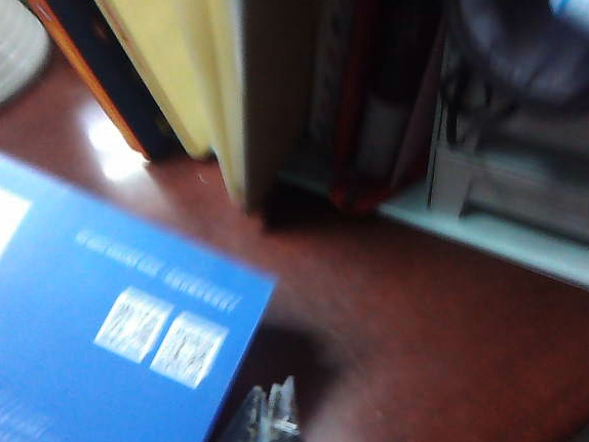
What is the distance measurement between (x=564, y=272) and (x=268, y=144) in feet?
0.607

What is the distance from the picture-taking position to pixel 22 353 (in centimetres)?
18.1

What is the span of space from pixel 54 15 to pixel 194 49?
0.114 meters

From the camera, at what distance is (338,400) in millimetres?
255

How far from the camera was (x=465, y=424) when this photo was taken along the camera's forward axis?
0.239m

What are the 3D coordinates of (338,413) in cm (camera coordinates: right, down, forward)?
(2.3, 10.4, 25.2)

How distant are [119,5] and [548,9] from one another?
213 mm

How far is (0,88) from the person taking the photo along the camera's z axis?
1.401ft

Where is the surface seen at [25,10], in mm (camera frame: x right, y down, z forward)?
(-260, -204, 457)

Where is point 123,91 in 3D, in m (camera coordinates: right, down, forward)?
(-0.114, -0.087, 0.317)

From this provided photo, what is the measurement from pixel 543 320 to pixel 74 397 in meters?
0.235

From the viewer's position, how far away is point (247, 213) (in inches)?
12.74

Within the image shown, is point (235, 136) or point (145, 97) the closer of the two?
point (235, 136)

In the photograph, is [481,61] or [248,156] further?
[248,156]

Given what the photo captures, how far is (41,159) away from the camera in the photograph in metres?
0.394

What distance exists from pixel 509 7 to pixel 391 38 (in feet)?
0.202

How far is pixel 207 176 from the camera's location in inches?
13.87

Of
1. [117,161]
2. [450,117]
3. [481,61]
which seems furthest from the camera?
[117,161]

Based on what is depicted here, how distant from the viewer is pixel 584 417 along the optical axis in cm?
23.2

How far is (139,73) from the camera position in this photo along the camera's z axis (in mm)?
298

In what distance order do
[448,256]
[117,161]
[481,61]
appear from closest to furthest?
[481,61] → [448,256] → [117,161]

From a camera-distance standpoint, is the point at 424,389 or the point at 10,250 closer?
the point at 10,250

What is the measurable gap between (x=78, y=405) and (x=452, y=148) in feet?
0.677
